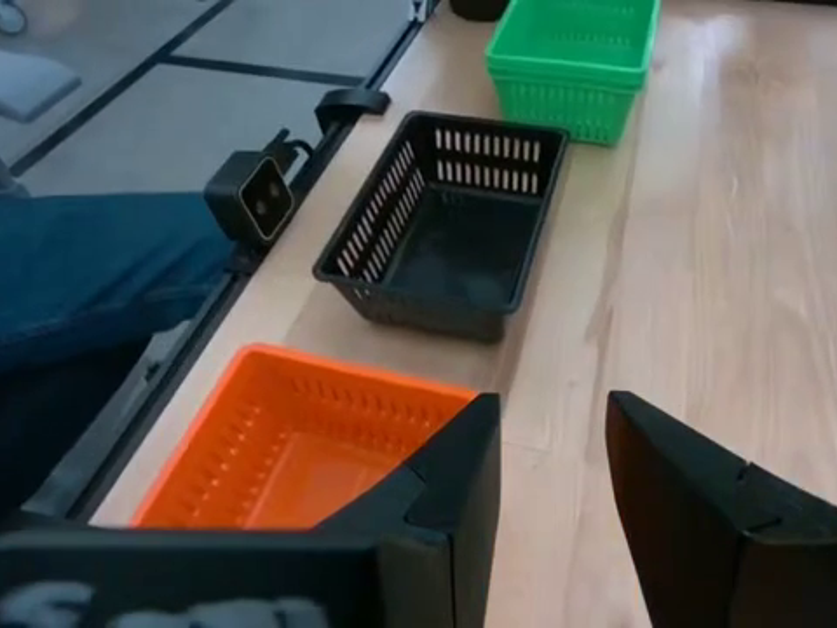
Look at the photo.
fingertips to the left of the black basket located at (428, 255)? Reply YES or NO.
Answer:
NO
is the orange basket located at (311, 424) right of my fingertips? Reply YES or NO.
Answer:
NO
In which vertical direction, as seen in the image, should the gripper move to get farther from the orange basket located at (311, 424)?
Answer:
up
